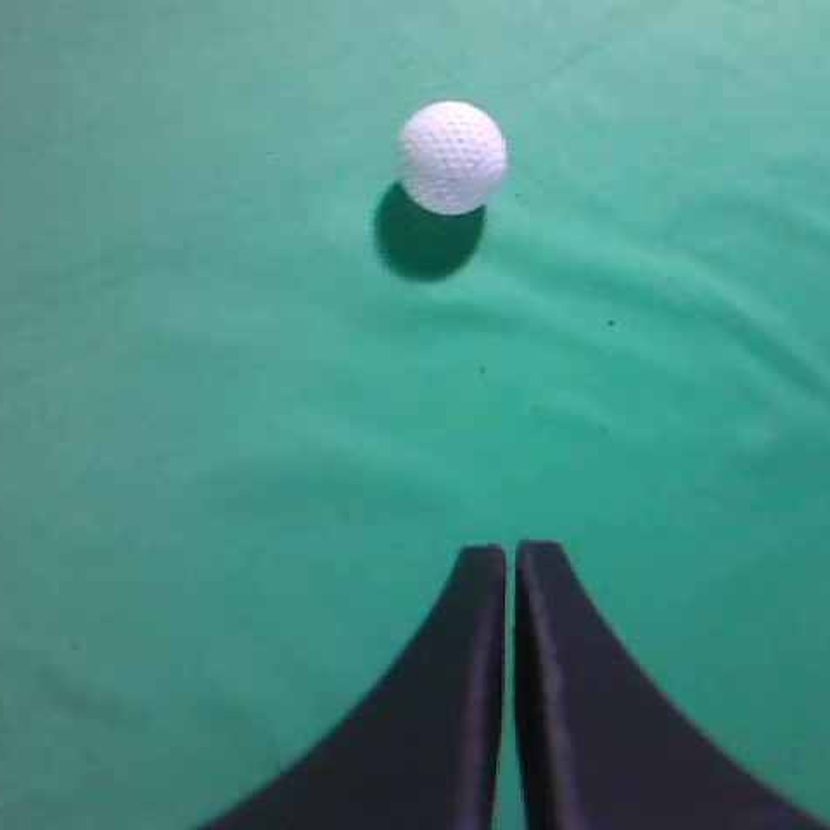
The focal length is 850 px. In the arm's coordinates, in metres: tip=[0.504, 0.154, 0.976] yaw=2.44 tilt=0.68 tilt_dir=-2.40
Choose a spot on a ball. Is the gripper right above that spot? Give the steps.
Ball: at (453, 146)
Where the gripper would land: (454, 636)
Error right in the image ≈ -0.007 m
Error up in the image ≈ 0.157 m
Image right, in the arm's axes = (cos(yaw), sin(yaw)) = (cos(2.44), sin(2.44)) = (-0.764, 0.645)
Image up, in the arm's axes = (-sin(yaw), cos(yaw)) = (-0.645, -0.764)
Move = error right * image right + error up * image up = -0.007 * (-0.764, 0.645) + 0.157 * (-0.645, -0.764) = (-0.096, -0.124) m
Target = tip + move = (0.504, 0.154) + (-0.096, -0.124) = (0.408, 0.030) m
Length of the move = sqrt((-0.096)^2 + (-0.124)^2) = 0.157 m
Lined up (within 0.02 m)? 0.157 >= 0.02, so no
